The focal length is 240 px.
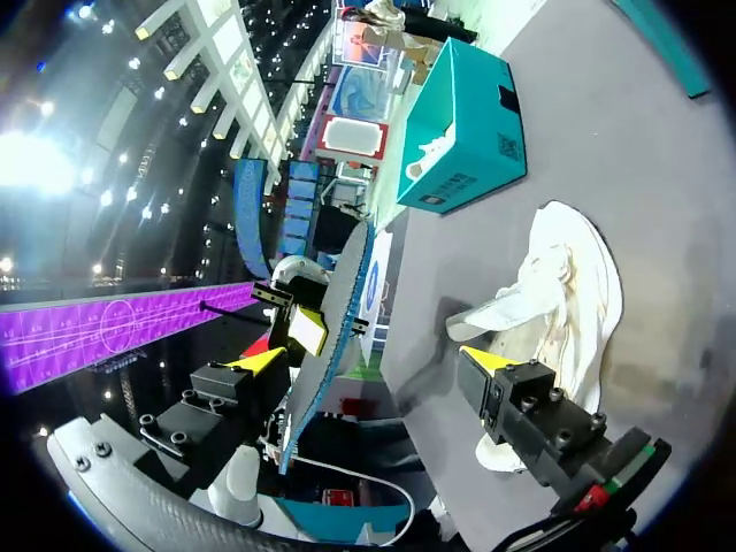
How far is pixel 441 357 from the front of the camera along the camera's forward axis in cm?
51.4

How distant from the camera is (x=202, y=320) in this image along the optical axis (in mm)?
6547

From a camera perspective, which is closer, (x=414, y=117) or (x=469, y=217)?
(x=469, y=217)

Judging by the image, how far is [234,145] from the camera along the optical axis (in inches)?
240.76

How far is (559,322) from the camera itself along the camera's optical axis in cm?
14.6

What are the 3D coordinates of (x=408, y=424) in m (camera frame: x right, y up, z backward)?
(0.100, -0.449, -0.570)

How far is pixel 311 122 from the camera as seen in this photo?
7.442 m

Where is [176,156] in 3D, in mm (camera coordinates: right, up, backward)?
(-4821, 2635, -4098)

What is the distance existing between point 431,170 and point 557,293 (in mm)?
315

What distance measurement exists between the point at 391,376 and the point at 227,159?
7871 millimetres

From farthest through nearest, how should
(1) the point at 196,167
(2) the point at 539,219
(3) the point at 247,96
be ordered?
(3) the point at 247,96 > (1) the point at 196,167 > (2) the point at 539,219

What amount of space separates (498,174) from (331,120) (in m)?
8.222

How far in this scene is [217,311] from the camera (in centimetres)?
676.3

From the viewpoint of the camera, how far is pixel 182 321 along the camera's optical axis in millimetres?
5494

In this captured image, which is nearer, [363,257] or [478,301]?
[363,257]

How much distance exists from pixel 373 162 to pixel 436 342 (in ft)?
25.892

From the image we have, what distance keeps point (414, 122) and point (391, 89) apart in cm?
693.5

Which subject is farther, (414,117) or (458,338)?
(414,117)

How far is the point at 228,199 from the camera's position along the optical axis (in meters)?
6.762

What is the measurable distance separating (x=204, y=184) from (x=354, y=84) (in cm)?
555.5

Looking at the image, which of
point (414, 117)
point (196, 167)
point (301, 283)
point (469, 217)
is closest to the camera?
point (301, 283)

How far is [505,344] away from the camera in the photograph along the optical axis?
0.670 ft

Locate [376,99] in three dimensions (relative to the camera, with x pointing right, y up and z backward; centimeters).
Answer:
(11.9, 527.4, -654.2)
